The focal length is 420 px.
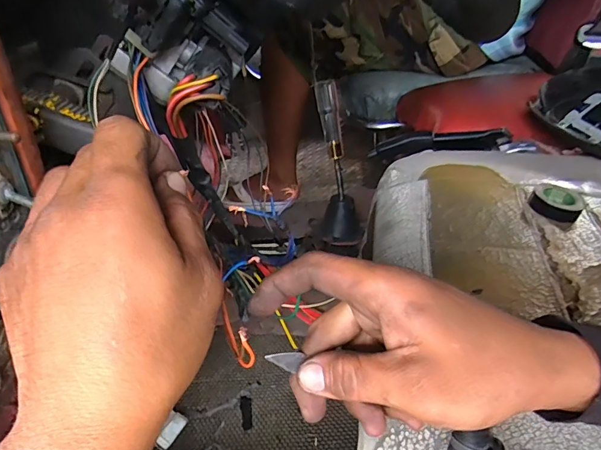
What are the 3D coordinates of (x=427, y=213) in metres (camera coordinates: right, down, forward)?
(0.145, -0.012, 0.479)

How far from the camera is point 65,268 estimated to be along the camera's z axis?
0.504ft

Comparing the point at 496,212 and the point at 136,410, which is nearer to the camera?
the point at 136,410

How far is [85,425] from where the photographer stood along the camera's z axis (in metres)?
0.141

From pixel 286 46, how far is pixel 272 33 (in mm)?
45

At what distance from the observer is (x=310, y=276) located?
0.217 metres

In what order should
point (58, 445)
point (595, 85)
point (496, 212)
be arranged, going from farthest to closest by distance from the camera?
point (595, 85)
point (496, 212)
point (58, 445)

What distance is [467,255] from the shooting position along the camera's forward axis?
1.363 feet

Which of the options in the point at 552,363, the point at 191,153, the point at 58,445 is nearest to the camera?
the point at 58,445

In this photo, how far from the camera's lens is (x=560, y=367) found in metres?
0.187

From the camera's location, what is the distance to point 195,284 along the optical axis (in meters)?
0.174

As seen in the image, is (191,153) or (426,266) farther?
(426,266)

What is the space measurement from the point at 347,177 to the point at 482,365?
119.4 cm

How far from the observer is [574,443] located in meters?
0.261

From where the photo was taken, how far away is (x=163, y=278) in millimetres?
160

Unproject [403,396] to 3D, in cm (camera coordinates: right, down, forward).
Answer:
(4.5, 7.6, 18.2)

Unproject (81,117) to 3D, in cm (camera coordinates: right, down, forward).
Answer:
(-15.4, -7.5, 29.9)

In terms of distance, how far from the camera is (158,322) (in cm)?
15.7

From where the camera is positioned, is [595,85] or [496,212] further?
[595,85]

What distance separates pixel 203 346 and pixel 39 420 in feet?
0.203

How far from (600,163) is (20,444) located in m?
0.696

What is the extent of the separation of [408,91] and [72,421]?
897 mm
